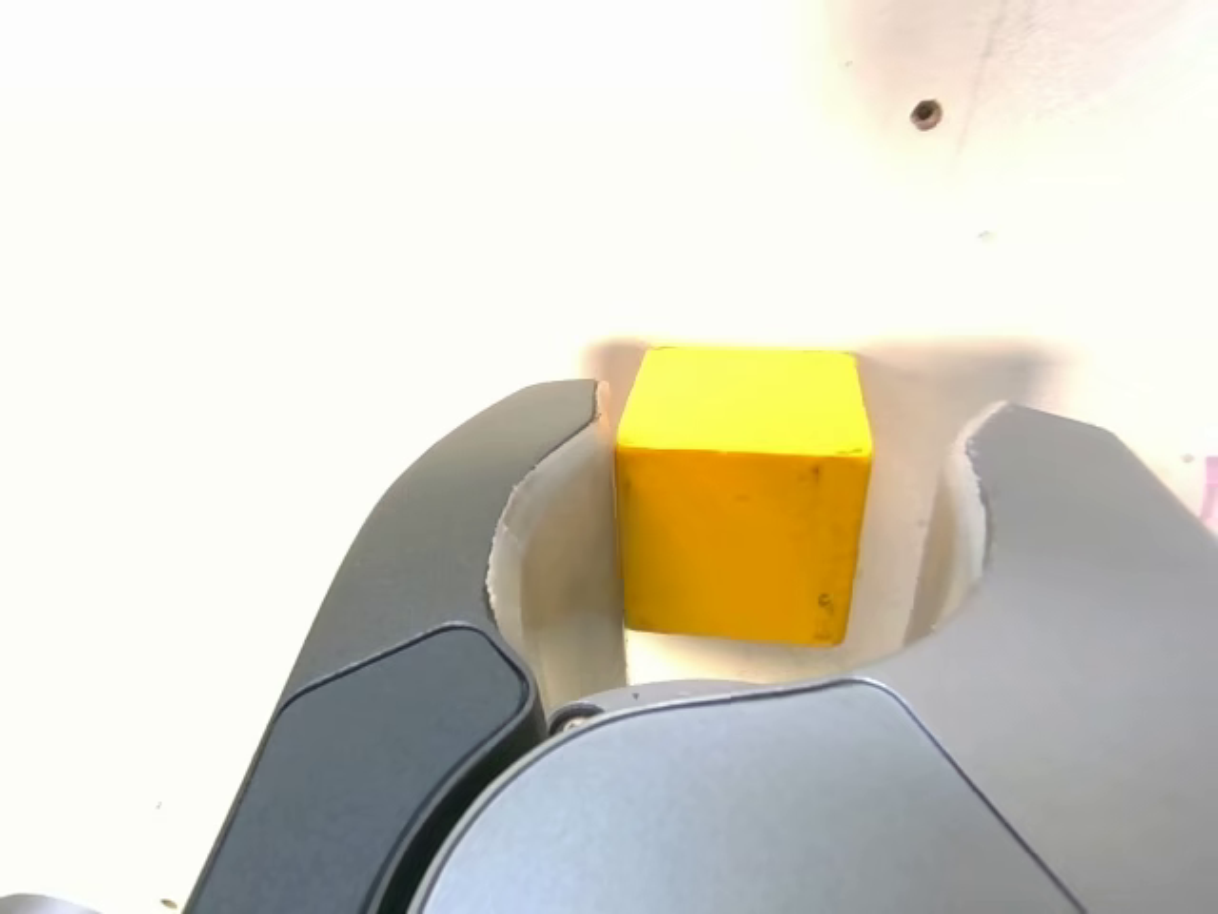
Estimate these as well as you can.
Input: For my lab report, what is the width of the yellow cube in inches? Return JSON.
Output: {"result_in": 1.5}
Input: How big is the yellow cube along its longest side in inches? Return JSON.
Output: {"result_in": 2.1}
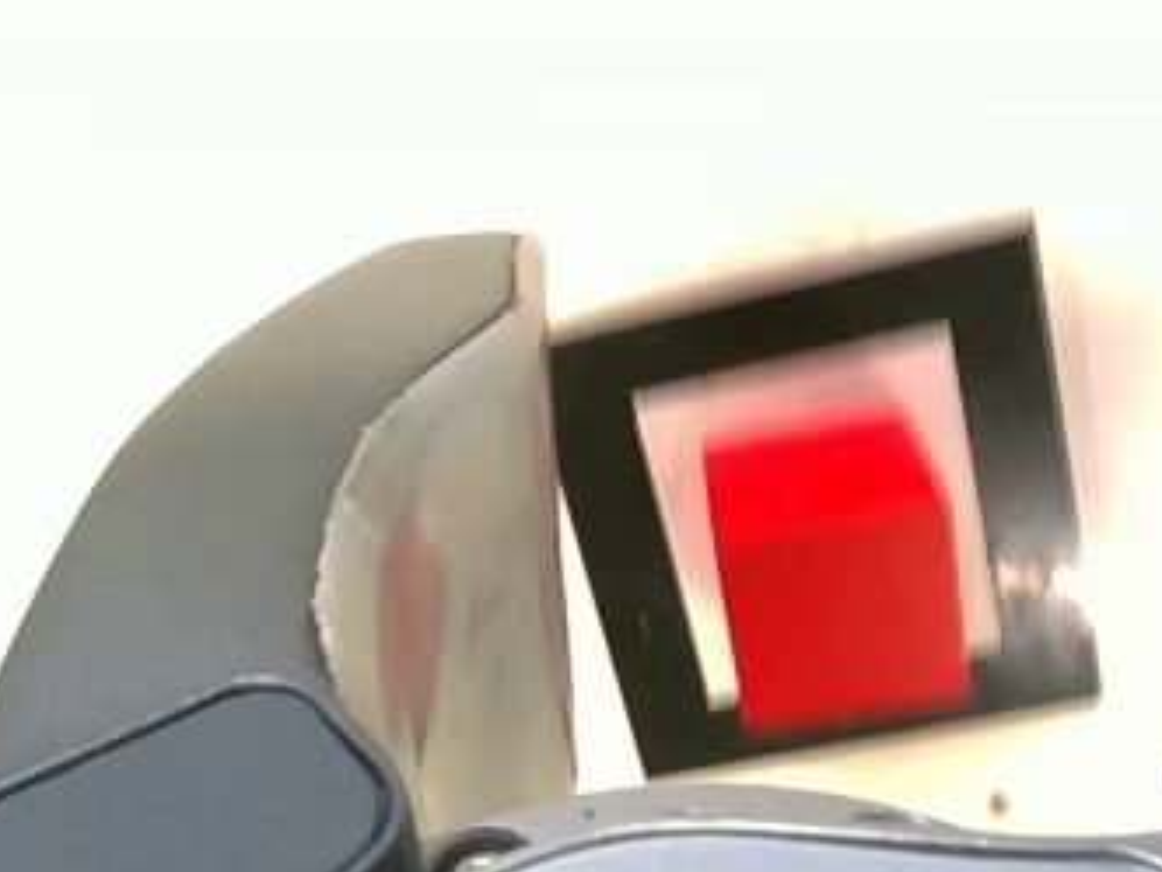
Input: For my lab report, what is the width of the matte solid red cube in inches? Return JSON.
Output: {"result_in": 1.6}
